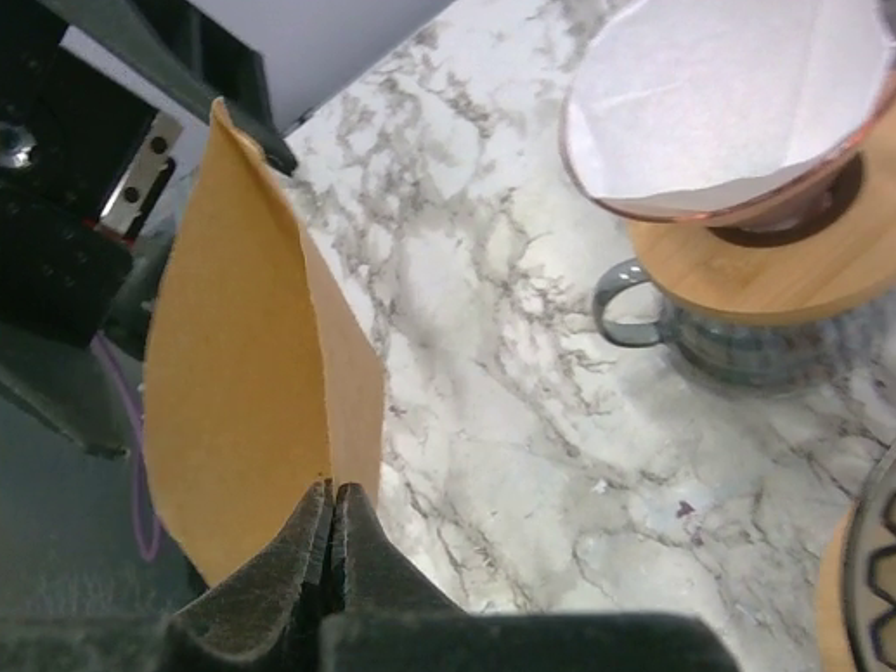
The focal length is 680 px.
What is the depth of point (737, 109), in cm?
22.0
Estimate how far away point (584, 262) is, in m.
0.444
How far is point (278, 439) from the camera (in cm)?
16.6
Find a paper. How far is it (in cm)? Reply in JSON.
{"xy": [714, 92], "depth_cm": 22.7}
